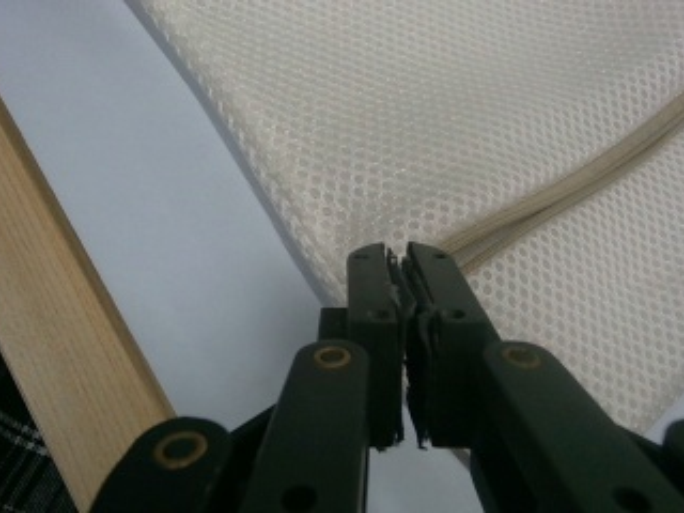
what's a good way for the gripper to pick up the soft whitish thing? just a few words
gently pinch a fold
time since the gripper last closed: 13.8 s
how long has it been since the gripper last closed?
it's been 13.8 s since the gripper last closed.
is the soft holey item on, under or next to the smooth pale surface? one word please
on
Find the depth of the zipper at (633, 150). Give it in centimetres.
15.9
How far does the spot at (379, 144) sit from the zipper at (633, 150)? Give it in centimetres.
9.1
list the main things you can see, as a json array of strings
["white mesh fabric", "beige zipper-like strip", "wooden strip", "black gripper", "dark plaid cloth", "pale flat surface"]
